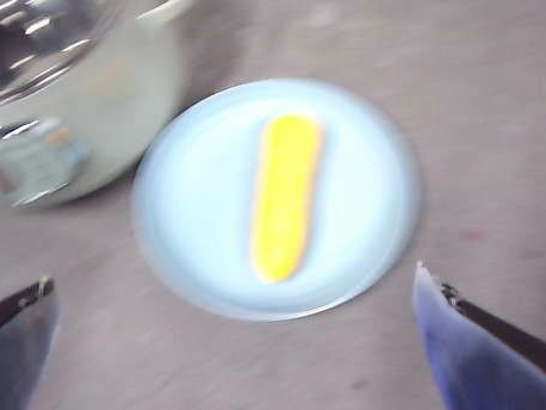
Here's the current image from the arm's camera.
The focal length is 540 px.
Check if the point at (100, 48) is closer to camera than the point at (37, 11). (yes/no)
Yes
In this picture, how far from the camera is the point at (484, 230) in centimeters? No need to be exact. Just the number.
39
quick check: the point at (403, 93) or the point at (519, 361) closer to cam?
point at (519, 361)
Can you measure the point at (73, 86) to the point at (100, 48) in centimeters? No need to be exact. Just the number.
3
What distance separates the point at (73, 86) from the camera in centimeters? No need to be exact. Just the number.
33
